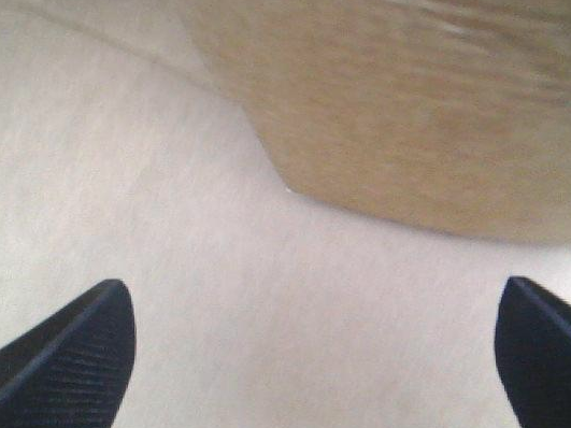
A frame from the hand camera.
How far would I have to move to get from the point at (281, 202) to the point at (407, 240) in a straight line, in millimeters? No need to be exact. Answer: 47 millimeters
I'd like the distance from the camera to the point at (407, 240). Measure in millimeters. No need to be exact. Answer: 181 millimeters
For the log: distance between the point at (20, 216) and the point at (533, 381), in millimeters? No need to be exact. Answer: 206 millimeters
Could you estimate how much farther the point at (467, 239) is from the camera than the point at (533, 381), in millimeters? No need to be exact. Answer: 71 millimeters
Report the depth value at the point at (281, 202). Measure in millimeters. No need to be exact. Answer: 196 millimeters
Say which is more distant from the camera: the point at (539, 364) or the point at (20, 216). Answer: The point at (20, 216)
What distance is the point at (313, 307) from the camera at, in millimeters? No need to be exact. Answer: 184 millimeters
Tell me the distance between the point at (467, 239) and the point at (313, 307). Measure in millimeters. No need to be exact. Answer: 57 millimeters
